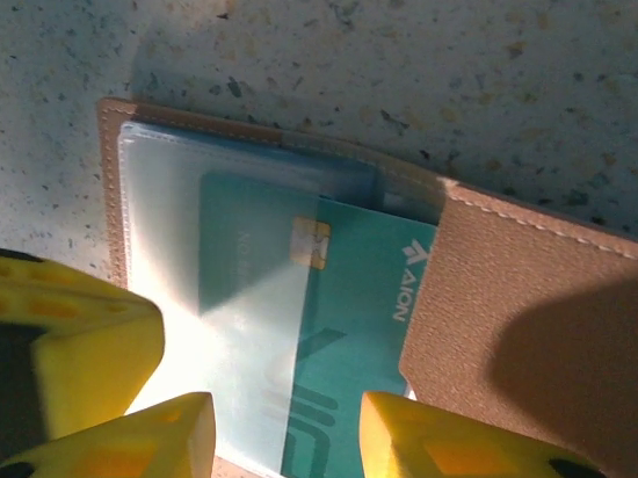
quick check: the teal credit card at (354,357) left or right of the tool tip
Format: JSON
=> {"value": "right"}
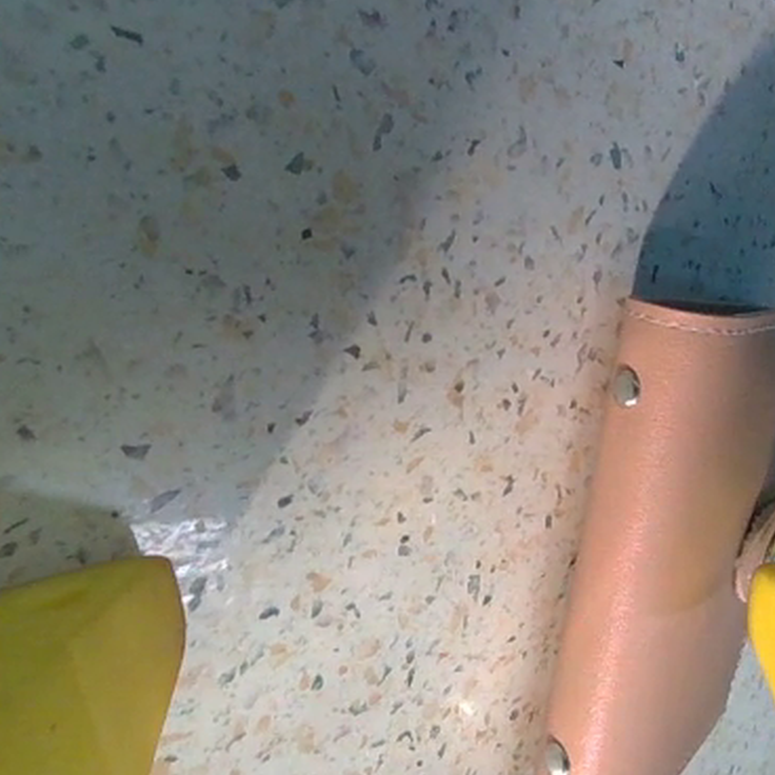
quick check: the wallet at (685,559) left or right of the tool tip
Format: JSON
=> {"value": "right"}
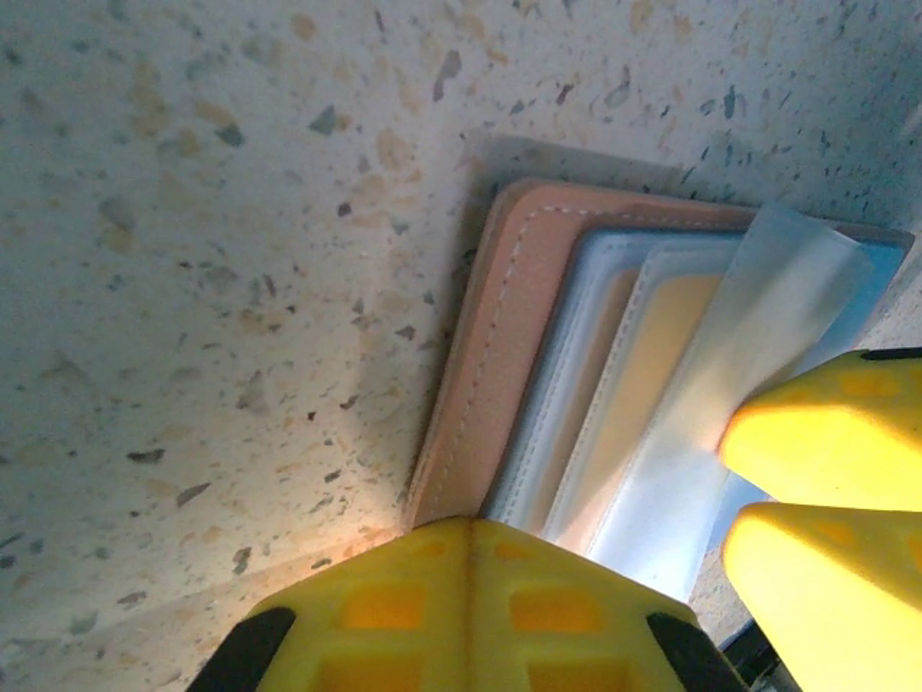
quick check: the yellow-tan card at (656,361) left or right of the tool tip
Format: JSON
=> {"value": "right"}
